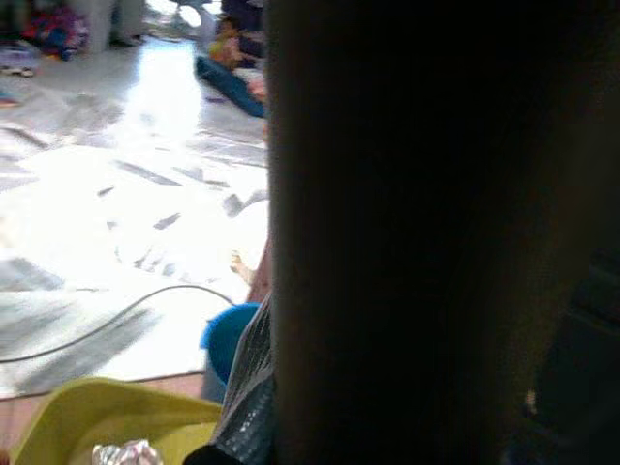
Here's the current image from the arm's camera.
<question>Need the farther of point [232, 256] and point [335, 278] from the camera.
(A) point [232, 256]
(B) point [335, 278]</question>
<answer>A</answer>
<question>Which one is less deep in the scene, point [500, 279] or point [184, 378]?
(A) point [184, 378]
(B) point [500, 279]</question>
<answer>B</answer>
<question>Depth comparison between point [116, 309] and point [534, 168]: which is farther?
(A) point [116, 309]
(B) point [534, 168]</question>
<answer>A</answer>
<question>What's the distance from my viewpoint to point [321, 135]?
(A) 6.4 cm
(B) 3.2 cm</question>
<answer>A</answer>
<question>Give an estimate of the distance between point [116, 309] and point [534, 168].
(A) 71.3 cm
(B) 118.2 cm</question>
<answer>B</answer>
